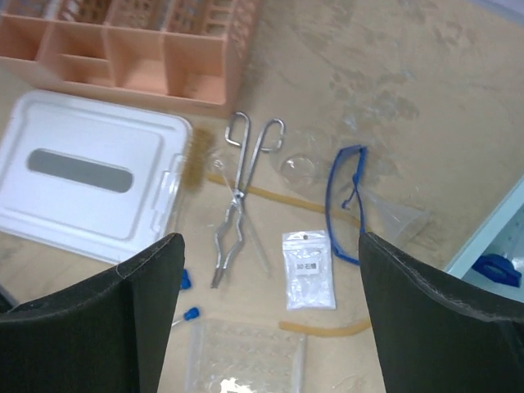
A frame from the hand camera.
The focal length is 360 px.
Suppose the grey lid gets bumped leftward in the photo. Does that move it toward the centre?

No.

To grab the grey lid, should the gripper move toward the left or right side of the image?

Left.

